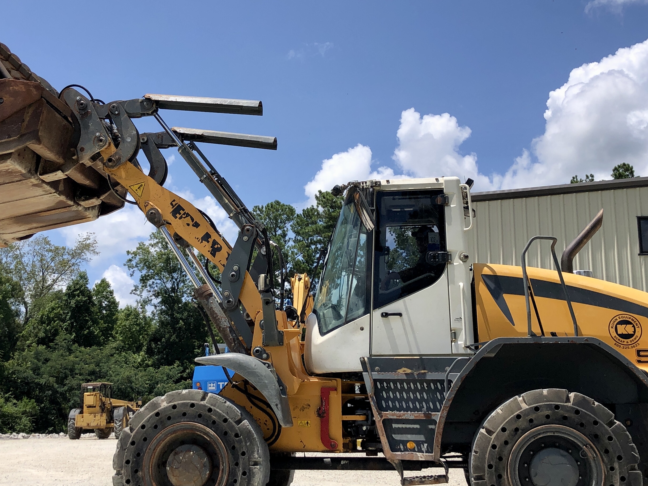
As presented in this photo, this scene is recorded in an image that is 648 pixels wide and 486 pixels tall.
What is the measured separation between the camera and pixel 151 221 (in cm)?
781

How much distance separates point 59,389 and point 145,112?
39430mm

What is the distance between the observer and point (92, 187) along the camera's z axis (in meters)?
7.95

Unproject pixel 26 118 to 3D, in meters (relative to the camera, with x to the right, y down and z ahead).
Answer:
(-2.78, -1.17, 6.74)

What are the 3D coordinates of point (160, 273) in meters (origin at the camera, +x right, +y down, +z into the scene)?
(-12.90, 2.43, 57.78)

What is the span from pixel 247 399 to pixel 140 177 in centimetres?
253

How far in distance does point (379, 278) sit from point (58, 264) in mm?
56993

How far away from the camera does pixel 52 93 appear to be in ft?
23.5

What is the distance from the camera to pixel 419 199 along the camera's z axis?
714 centimetres

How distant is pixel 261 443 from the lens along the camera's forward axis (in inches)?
263

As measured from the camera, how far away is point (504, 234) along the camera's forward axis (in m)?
17.5

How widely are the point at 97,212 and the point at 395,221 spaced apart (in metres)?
3.37

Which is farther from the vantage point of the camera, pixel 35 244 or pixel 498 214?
pixel 35 244

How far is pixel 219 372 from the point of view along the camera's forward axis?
1608 centimetres

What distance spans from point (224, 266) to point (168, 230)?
29.1 inches

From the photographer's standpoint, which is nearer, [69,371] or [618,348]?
[618,348]

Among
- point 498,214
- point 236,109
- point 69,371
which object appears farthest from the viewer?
point 69,371

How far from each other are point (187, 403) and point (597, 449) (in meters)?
3.54

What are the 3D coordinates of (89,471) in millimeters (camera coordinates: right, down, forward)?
(-4549, 4412, 14262)

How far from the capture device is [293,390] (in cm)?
721

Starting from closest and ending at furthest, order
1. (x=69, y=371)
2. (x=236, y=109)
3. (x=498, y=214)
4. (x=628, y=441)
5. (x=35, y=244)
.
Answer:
(x=628, y=441)
(x=236, y=109)
(x=498, y=214)
(x=69, y=371)
(x=35, y=244)

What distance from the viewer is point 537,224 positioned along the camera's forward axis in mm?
17419

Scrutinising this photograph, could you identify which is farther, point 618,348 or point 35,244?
point 35,244
